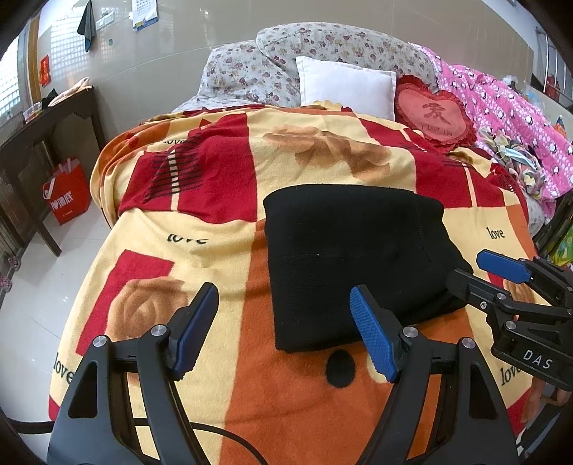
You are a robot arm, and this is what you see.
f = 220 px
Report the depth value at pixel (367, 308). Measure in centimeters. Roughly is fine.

9

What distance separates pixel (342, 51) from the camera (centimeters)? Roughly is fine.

66

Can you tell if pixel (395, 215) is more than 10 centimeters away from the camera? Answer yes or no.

yes

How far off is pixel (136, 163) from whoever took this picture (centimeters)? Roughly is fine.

31

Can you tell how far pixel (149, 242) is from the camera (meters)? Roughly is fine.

0.25

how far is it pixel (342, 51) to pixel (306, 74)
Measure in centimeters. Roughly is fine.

22

